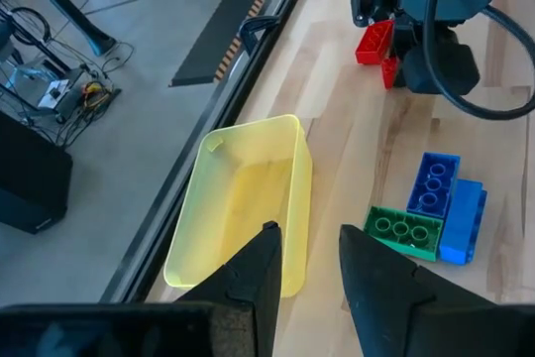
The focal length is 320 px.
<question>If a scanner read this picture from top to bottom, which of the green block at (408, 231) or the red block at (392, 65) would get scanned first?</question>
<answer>the red block</answer>
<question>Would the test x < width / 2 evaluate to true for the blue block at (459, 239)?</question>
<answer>no</answer>
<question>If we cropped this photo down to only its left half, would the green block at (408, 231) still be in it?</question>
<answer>no</answer>
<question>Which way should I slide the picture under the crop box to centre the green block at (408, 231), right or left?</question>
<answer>left</answer>
